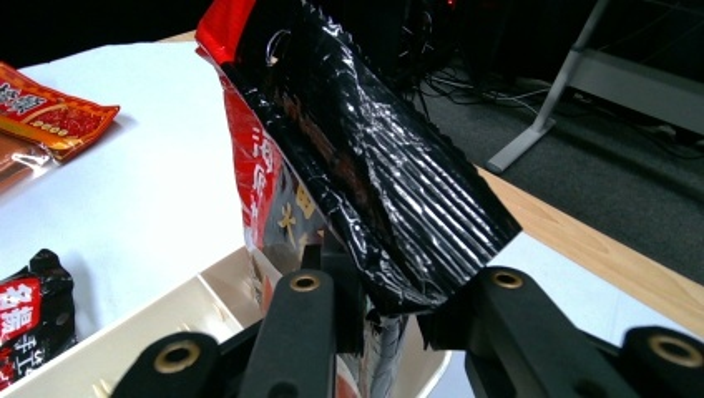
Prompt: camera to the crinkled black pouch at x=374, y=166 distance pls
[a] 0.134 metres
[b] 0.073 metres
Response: [b]

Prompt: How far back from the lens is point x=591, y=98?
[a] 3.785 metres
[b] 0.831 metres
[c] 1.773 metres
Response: [c]

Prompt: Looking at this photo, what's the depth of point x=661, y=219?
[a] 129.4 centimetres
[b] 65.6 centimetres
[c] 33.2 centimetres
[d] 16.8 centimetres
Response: [a]

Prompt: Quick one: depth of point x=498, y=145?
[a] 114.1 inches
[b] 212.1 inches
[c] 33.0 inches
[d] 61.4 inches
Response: [d]

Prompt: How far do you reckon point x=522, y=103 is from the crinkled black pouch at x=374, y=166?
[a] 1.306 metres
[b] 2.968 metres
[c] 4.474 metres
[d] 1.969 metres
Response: [d]

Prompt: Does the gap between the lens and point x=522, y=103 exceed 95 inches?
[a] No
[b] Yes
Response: [a]

